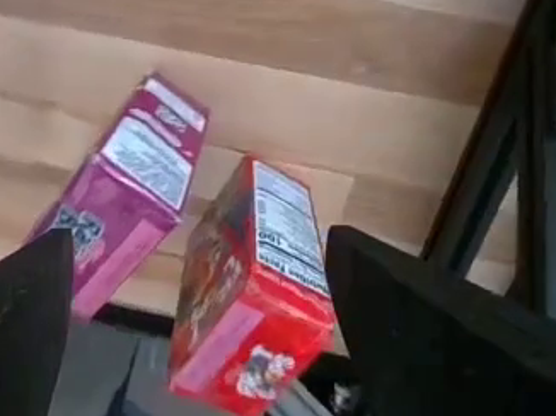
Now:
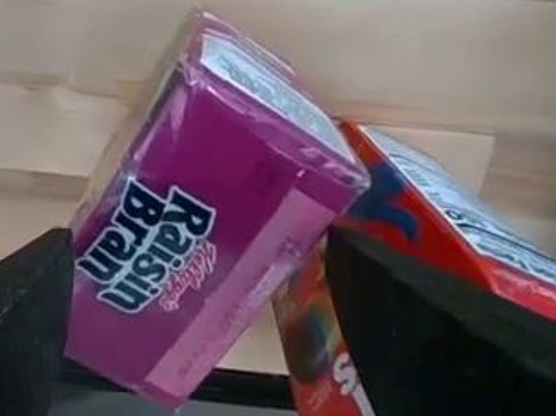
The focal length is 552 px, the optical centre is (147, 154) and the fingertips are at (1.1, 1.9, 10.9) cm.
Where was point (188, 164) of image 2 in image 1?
[91, 201]
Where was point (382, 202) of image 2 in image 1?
[238, 219]
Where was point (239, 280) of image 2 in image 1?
[114, 261]
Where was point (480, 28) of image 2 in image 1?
[346, 104]
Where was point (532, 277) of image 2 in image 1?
[285, 277]
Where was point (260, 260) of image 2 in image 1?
[125, 252]
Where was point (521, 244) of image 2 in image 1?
[296, 256]
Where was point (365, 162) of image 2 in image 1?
[242, 189]
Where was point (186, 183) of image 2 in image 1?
[90, 209]
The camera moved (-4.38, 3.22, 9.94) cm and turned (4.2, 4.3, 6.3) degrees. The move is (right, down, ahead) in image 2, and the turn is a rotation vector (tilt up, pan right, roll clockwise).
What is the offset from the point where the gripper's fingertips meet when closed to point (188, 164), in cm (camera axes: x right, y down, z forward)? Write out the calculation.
In image 1: (91, 201)
Lens distortion: small
With the camera's turn undone = (91, 201) rotated by (-4.2, -4.3, -6.3) degrees = (56, 251)
Shift in x = 56 - 188 = -132 px
Pixels from centre = 56 - 147 = -91 px
Depth = (focal length * move right - pixels from centre * move ahead) / shift = (552 * (-4.38) - (-91) * 9.94) / (-132) = (-2417.76 - (-904.54)) / (-132) = -1513.22 / (-132) = 11.5 cm
Right of the camera = (x - centre x) * depth / focal length = (188 - 147) * 11.5 / 552 = 0.9 cm
Down from the camera = (y - centre y) * depth / focal length = (164 - 154) * 11.5 / 552 = 0.2 cm
Offset = (right, down, depth) - fingertips = (0.9, 0.2, 11.5) - (1.1, 1.9, 10.9) = (-0.2, -1.7, 0.6) cm
Would closing now pinch that exact spot? maybe
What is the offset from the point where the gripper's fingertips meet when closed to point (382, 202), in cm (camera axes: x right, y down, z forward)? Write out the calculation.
In image 1: (238, 219)
Lens distortion: small
With the camera's turn undone = (238, 219) rotated by (-4.2, -4.3, -6.3) degrees = (205, 251)
Shift in x = 205 - 382 = -177 px
Pixels from centre = 205 - 147 = 58 px
Depth = (focal length * move right - pixels from centre * move ahead) / shift = (552 * (-4.38) - 58 * 9.94) / (-177) = (-2417.76 - 576.52) / (-177) = -2994.28 / (-177) = 16.9 cm
Right of the camera = (x - centre x) * depth / focal length = (382 - 147) * 16.9 / 552 = 7.2 cm
Down from the camera = (y - centre y) * depth / focal length = (202 - 154) * 16.9 / 552 = 1.5 cm
Offset = (right, down, depth) - fingertips = (7.2, 1.5, 16.9) - (1.1, 1.9, 10.9) = (6.1, -0.4, 6.0) cm
Would closing now pinch that exact spot? no
